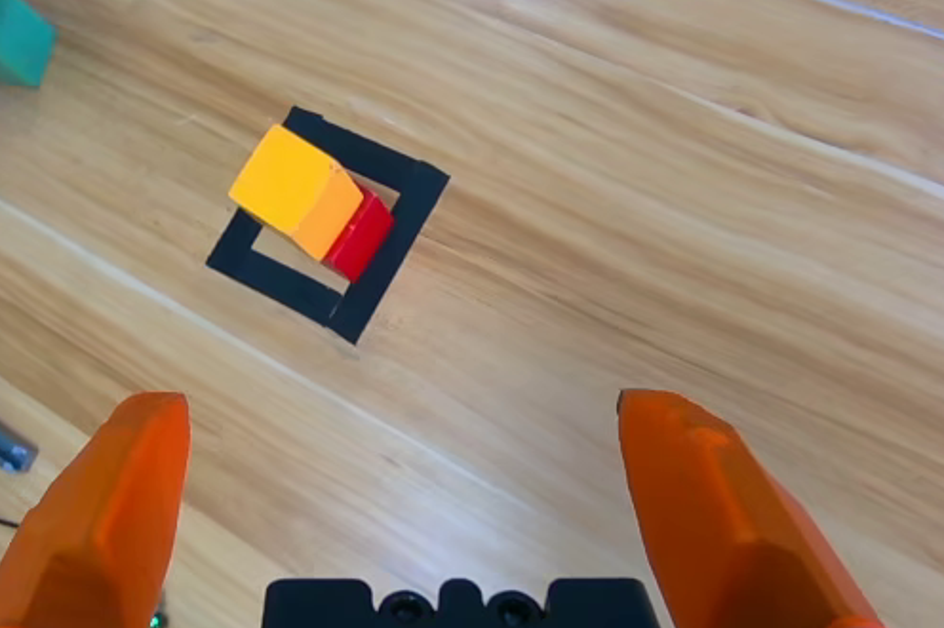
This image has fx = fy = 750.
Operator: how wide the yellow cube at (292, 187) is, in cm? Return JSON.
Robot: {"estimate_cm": 5.1}
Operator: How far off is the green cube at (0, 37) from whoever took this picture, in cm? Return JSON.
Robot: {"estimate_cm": 43.2}
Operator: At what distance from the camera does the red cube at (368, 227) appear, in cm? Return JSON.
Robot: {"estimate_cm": 37.2}
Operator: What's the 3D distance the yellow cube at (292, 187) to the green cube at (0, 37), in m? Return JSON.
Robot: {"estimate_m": 0.242}
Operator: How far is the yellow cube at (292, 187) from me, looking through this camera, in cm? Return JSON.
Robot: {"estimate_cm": 32.4}
